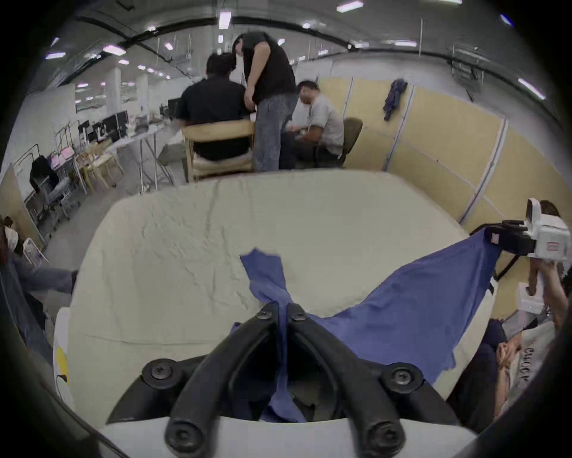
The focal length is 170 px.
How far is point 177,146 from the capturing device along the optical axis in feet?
4.222

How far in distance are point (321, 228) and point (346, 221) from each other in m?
0.129

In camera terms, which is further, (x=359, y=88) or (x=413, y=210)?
(x=359, y=88)

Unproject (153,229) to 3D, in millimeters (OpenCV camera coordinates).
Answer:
(-483, -2, 496)

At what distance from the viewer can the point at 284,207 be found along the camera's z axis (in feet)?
2.172

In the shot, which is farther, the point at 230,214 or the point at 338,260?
the point at 230,214

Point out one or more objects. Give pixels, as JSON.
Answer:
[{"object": "sleeve", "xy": [263, 276]}]

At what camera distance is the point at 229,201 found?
0.653 m

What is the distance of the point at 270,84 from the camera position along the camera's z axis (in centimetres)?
75.4

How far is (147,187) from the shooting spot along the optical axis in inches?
57.57

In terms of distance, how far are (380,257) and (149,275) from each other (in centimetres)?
73.2

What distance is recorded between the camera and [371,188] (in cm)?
90.0

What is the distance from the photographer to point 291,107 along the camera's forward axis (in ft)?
2.995

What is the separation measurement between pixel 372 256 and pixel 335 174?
625 mm

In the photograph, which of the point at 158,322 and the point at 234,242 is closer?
the point at 158,322

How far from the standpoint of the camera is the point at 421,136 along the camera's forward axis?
1.099 m

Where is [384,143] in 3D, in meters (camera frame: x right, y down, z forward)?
(1.096, -0.968, 1.525)

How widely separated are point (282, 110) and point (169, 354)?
1235mm
